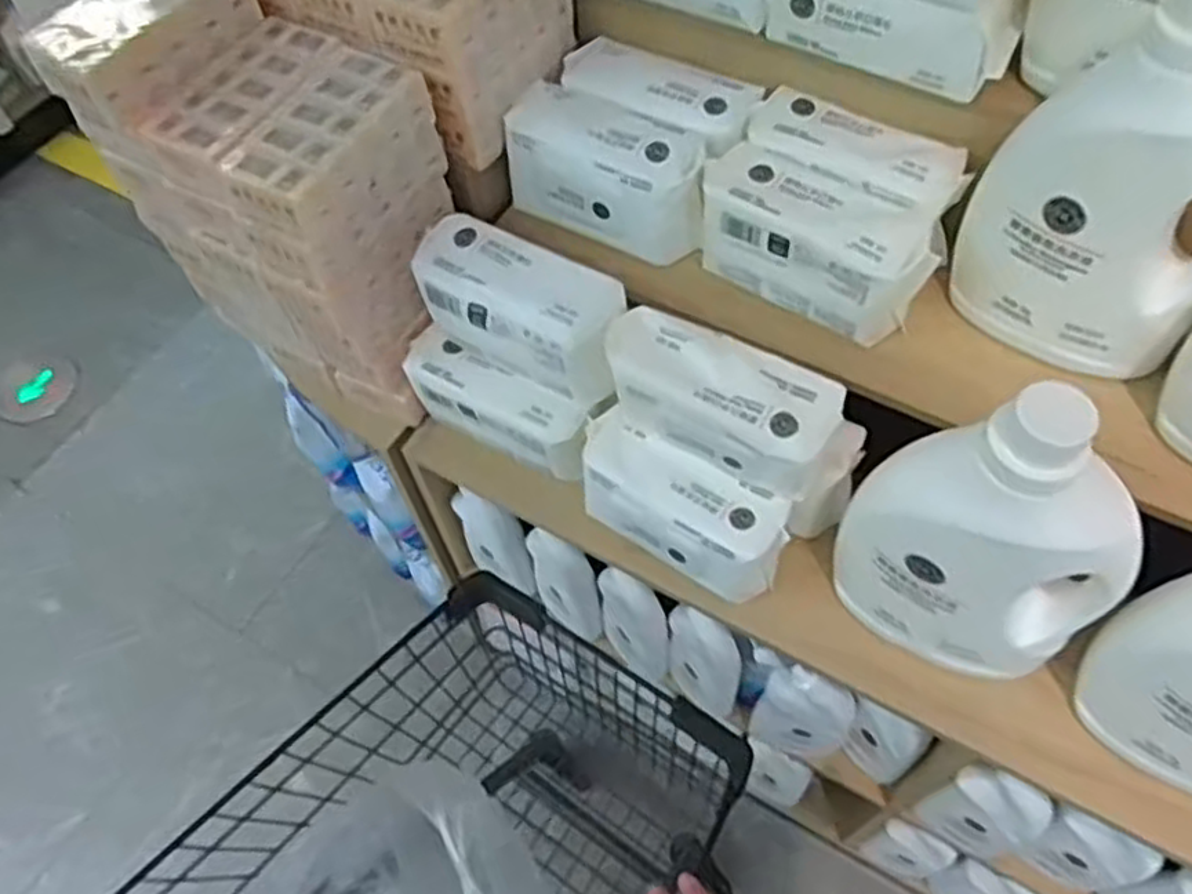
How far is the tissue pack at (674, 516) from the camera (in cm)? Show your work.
Edge pixels: (582, 452), (777, 564)
Physical size ≈ 20.0 cm
Apparent size = sqrt((777 - 582)^2 + (564 - 452)^2) = 225 px
Focal length ≈ 890 px
Distance from the camera = focal length * physical size / apparent size = 890 * 20.0 / 225 = 79.1 cm
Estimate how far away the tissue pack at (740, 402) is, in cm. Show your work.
Edge pixels: (604, 349), (829, 444)
Physical size ≈ 20.1 cm
Apparent size = sqrt((829 - 604)^2 + (444 - 349)^2) = 244 px
Distance from the camera = focal length * physical size / apparent size = 890 * 20.1 / 244 = 73.3 cm
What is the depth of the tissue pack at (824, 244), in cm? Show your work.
Edge pixels: (703, 169), (940, 265)
Physical size ≈ 22.4 cm
Apparent size = sqrt((940 - 703)^2 + (265 - 169)^2) = 256 px
Distance from the camera = focal length * physical size / apparent size = 890 * 22.4 / 256 = 77.9 cm
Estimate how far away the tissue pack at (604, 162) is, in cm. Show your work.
Edge pixels: (505, 133), (701, 211)
Physical size ≈ 19.9 cm
Apparent size = sqrt((701 - 505)^2 + (211 - 133)^2) = 211 px
Distance from the camera = focal length * physical size / apparent size = 890 * 19.9 / 211 = 83.9 cm
